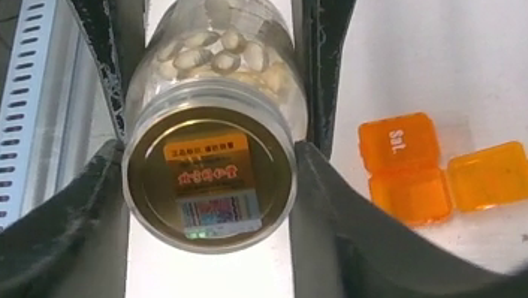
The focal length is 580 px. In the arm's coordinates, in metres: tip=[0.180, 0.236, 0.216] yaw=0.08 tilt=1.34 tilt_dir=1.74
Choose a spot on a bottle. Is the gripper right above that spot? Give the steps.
Bottle: pixel (214, 108)
Spot straight below the gripper: (213, 155)
Offset right in the picture ≈ 0.010 m
Offset up in the picture ≈ 0.001 m
Picture right, in the arm's axes = (cos(yaw), sin(yaw)) = (cos(0.08), sin(0.08)) = (0.997, 0.080)
Picture up, in the arm's axes = (-sin(yaw), cos(yaw)) = (-0.080, 0.997)
Move = offset right · picture right + offset up · picture up = 0.010 · (0.997, 0.080) + 0.001 · (-0.080, 0.997) = (0.010, 0.002) m
Target = tip + move = (0.180, 0.236) + (0.010, 0.002) = (0.190, 0.238) m
Length of the move = √(0.010² + 0.002²) = 0.010 m
Lined up (within 0.02 m)? 0.010 < 0.02, so yes
